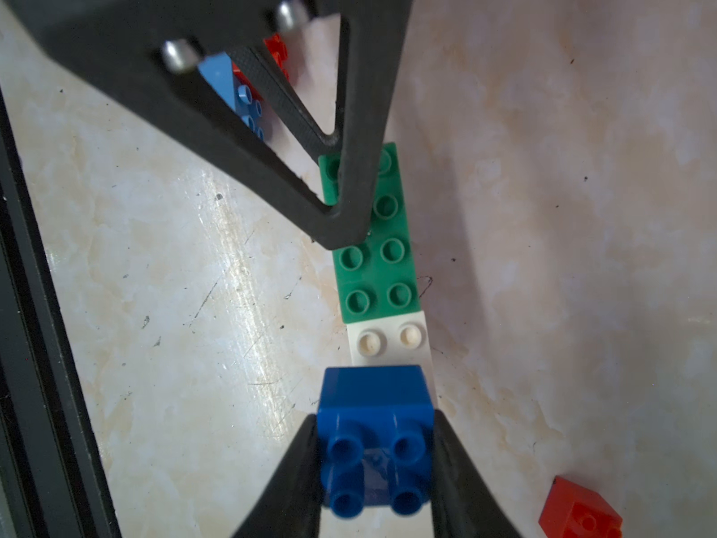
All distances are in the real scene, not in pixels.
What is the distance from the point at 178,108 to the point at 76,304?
20.6 cm

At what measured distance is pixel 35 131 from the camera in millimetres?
205

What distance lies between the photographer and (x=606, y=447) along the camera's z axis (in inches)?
7.62

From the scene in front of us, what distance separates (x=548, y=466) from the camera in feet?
0.640

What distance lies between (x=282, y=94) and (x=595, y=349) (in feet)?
0.764

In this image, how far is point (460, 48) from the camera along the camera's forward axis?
0.192 m

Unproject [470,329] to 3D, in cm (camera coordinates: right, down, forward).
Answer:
(7.4, 3.7, 19.5)

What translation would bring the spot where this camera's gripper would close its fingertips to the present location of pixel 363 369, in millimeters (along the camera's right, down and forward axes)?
(-5, -17, 4)

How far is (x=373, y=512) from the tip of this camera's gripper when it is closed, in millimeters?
143

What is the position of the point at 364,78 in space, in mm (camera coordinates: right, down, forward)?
(1, -39, 66)

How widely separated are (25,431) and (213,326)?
5.13 inches

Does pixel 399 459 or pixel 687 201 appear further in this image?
pixel 687 201

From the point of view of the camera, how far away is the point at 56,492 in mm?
203

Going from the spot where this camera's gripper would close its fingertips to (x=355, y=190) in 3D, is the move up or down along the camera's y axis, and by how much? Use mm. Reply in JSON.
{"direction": "up", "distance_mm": 70}

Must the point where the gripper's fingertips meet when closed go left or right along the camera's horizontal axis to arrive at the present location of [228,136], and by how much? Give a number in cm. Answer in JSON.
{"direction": "left", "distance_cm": 3.7}

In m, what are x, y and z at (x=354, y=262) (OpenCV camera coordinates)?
(-0.001, -0.002, 0.120)

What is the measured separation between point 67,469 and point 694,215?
0.436m

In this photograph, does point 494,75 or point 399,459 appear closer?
point 399,459

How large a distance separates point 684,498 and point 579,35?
29.8 cm

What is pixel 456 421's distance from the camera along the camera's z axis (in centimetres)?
19.7

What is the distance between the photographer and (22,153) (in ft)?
0.674

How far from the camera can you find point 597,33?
189mm

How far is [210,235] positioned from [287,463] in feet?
0.528

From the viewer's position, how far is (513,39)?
7.51 inches
